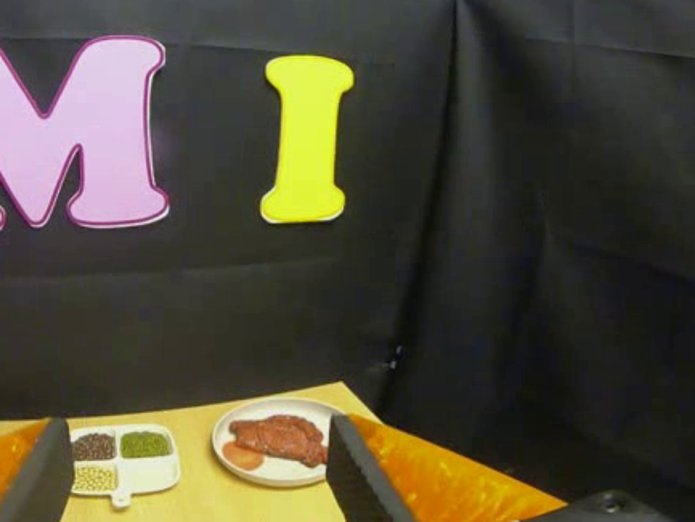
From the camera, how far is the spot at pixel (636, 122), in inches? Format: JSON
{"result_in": 29.5}

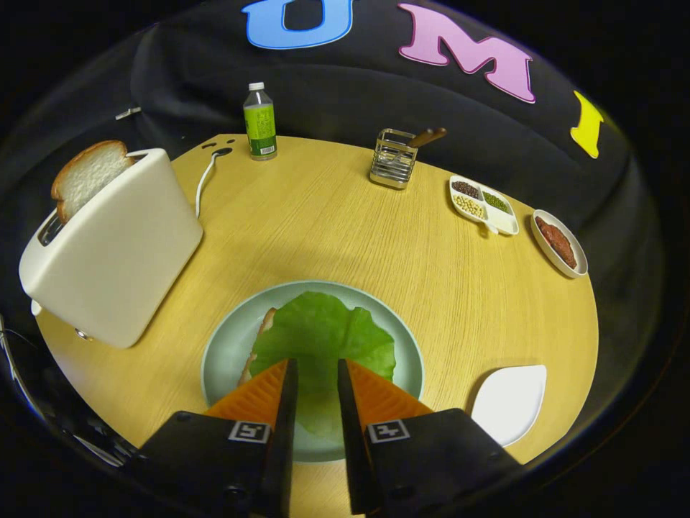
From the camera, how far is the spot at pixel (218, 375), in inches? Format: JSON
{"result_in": 6.6}

